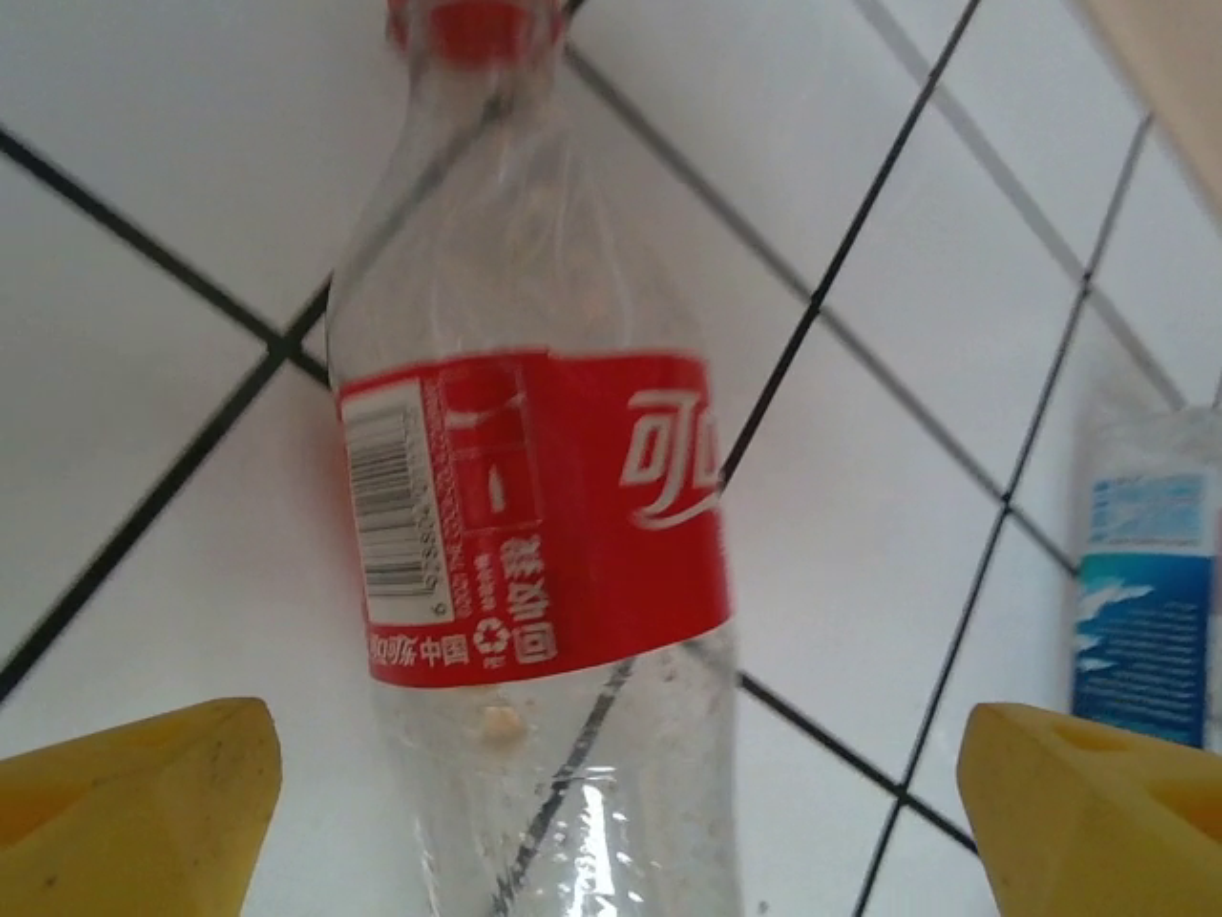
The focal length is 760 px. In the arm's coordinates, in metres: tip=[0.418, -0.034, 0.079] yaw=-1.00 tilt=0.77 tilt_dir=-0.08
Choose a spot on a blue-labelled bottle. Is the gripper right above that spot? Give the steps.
Blue-labelled bottle: at (1146, 574)
Going straight down, the gripper lands at: (471, 679)
Error right in the image ~ 0.211 m
Error up in the image ~ 0.017 m
Image right, in the arm's axes = (cos(yaw), sin(yaw)) = (cos(-1.00), sin(-1.00)) = (0.540, -0.841)
Image up, in the arm's axes = (-sin(yaw), cos(yaw)) = (0.841, 0.540)
Move = error right * image right + error up * image up = 0.211 * (0.540, -0.841) + 0.017 * (0.841, 0.540) = (0.128, -0.168) m
New position = tip + move = (0.418, -0.034) + (0.128, -0.168) = (0.546, -0.202) m
Length of the move = sqrt(0.128**2 + (-0.168)**2) = 0.211 m
Lined up (within 0.02 m)? 0.211 >= 0.02, so no
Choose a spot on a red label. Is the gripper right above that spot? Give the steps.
Red label: at (535, 516)
Going straight down, the gripper lands at: (471, 679)
Error right in the image ~ -0.006 m, ignoring height (the point only appears right of the landing spot because of the viewpoint)
Error up in the image ~ 0.028 m
Image right, in the arm's axes = (cos(yaw), sin(yaw)) = (cos(-1.00), sin(-1.00)) = (0.540, -0.841)
Image up, in the arm's axes = (-sin(yaw), cos(yaw)) = (0.841, 0.540)
Move = error right * image right + error up * image up = -0.006 * (0.540, -0.841) + 0.028 * (0.841, 0.540) = (0.020, 0.020) m
New position = tip + move = (0.418, -0.034) + (0.020, 0.020) = (0.438, -0.014) m
Length of the move = sqrt(0.020**2 + 0.020**2) = 0.028 m
Lined up (within 0.02 m)? 0.028 >= 0.02, so no
